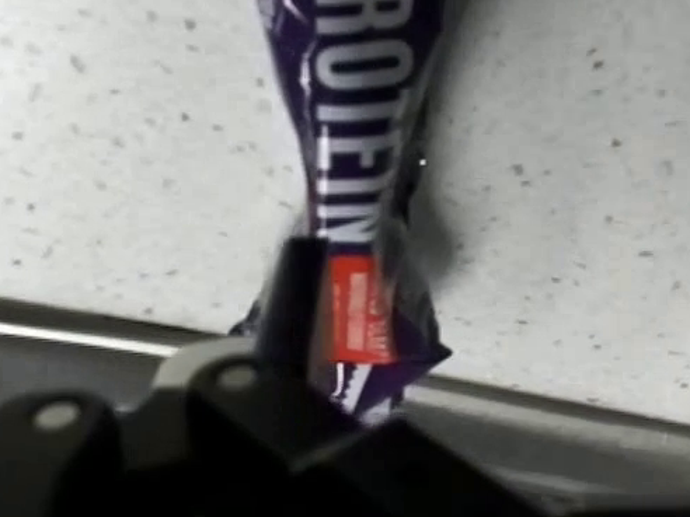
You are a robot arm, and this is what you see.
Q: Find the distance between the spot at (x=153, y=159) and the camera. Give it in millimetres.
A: That's 222 mm.
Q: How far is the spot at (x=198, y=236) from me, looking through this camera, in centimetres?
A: Depth: 24 cm.
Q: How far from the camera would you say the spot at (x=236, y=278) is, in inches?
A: 10 in, roughly.
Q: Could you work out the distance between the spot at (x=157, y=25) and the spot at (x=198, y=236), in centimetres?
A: 6 cm or so.
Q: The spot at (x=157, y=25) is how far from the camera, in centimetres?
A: That's 20 cm.
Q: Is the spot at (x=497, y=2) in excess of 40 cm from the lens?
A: nope
